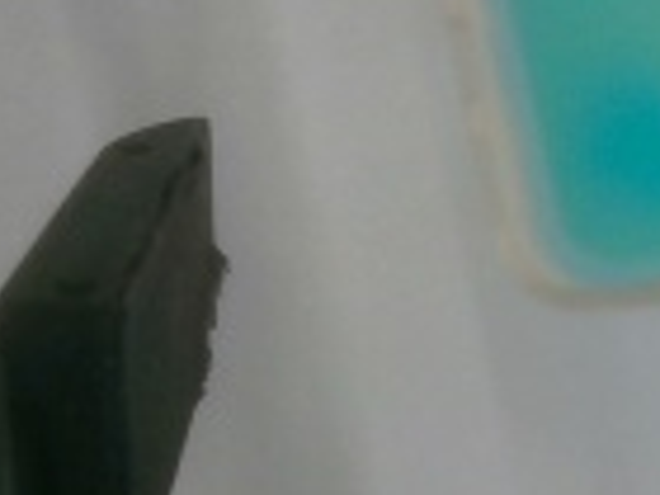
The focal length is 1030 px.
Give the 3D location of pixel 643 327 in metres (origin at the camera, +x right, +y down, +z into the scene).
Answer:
(0.078, 0.020, 0.255)

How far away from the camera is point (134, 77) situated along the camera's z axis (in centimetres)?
21.4

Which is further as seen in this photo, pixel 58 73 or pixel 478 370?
pixel 478 370

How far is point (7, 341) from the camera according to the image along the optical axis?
0.07 m

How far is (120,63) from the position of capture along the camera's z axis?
8.39 inches

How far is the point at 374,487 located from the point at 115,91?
0.10 meters

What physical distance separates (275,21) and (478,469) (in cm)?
10.9

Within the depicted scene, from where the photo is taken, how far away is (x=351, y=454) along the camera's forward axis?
0.22 metres

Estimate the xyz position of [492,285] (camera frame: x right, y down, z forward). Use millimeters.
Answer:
(38, 8, 240)

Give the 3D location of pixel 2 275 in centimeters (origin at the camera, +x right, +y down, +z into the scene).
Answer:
(-6.1, 0.5, 19.6)

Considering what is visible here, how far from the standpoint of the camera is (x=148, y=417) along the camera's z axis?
0.08 metres

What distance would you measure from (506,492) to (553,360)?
33 mm

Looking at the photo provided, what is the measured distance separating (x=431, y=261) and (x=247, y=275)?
0.04 meters

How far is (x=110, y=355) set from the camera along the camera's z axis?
0.07m

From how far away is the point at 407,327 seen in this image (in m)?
0.23

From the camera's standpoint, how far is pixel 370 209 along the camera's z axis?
0.756 feet

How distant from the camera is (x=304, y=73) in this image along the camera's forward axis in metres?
0.23

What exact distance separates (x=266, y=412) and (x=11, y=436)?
0.14 m

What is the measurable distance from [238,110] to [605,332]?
0.10 m
